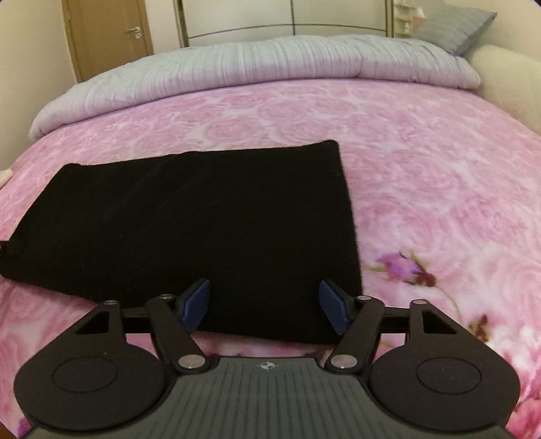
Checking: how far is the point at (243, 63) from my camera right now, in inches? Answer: 26.4 inches
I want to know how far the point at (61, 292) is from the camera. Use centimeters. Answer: 17.1 centimeters
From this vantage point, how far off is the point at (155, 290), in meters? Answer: 0.145 meters
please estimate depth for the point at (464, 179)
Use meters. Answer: 0.259 meters
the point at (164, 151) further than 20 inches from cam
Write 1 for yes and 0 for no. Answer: 0
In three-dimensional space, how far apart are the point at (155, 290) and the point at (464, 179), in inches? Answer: 13.9 inches
